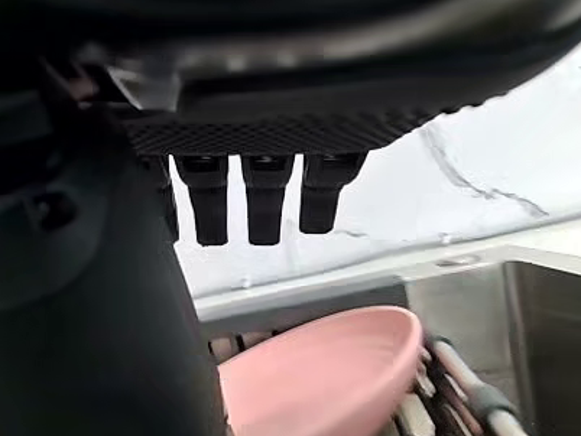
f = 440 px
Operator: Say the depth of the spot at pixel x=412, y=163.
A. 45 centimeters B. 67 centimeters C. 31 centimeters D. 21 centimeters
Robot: A. 45 centimeters
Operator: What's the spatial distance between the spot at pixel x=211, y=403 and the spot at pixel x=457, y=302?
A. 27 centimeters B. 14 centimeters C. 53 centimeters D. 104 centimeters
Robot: A. 27 centimeters
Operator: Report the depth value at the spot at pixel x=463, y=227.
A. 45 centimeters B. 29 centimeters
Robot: A. 45 centimeters
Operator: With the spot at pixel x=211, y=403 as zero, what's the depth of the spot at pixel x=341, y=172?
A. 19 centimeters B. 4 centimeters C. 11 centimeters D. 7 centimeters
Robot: D. 7 centimeters
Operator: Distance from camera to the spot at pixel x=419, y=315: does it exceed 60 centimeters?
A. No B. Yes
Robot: A. No
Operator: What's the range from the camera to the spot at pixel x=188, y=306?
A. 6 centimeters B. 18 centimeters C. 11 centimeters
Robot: A. 6 centimeters
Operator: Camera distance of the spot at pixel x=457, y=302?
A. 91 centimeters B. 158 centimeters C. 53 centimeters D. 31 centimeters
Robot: D. 31 centimeters
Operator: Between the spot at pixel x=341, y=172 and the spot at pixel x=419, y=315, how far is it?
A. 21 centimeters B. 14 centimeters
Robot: A. 21 centimeters
